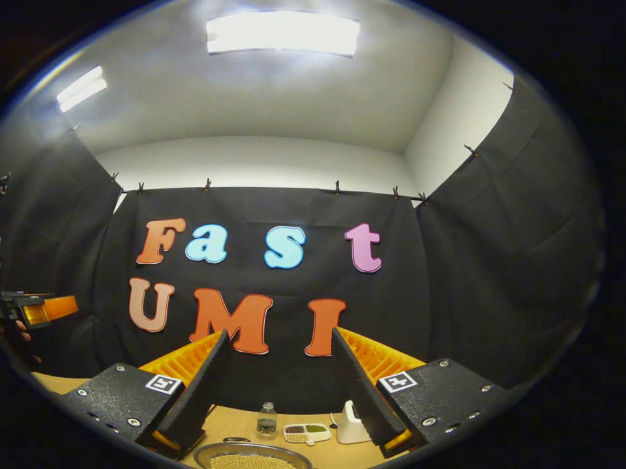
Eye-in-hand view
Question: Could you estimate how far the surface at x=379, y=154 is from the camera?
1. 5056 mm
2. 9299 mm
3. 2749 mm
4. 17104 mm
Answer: 3

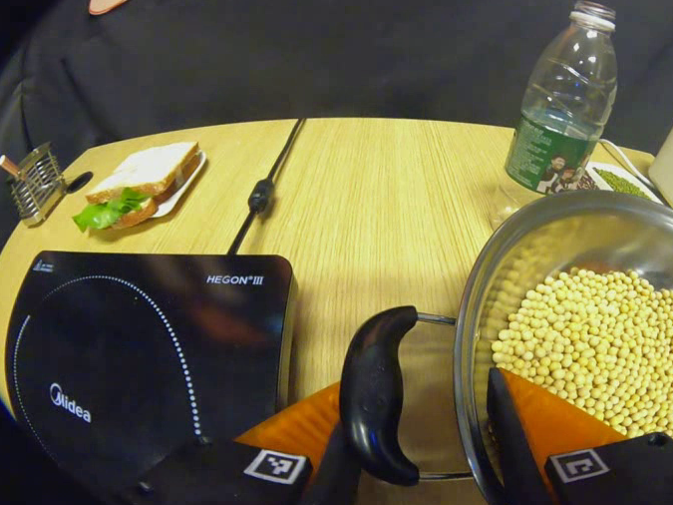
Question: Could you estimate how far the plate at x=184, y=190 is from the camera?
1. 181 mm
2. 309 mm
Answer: 2

